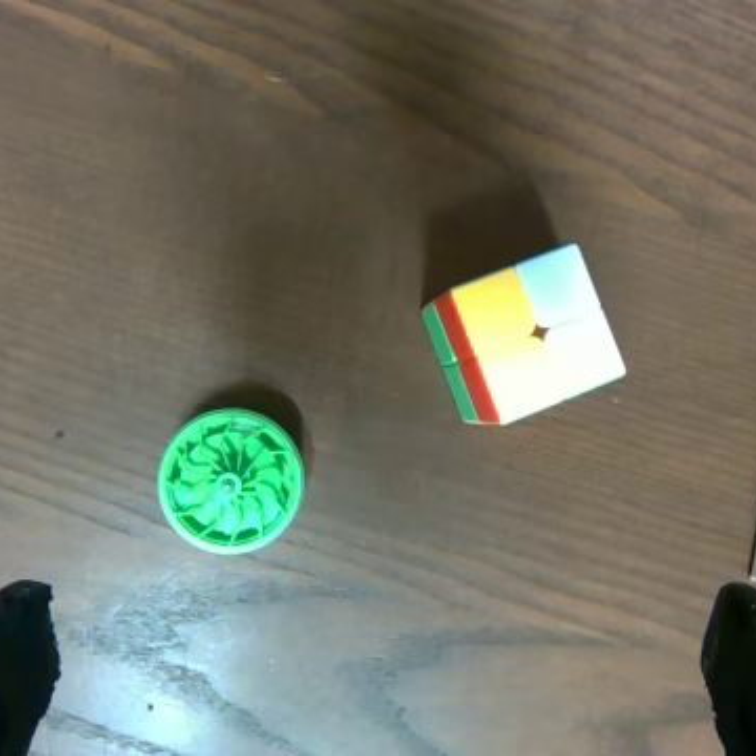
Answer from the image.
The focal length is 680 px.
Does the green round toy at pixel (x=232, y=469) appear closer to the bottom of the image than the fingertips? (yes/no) No.
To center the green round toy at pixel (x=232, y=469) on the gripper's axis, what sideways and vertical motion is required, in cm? 4.8 cm to the left, 6.2 cm down.
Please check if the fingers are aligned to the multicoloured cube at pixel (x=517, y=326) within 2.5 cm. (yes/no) No.
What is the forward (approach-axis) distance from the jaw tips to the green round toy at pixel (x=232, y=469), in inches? Around 5.2 in.
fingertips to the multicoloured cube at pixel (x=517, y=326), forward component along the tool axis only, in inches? Around 5.7 in.
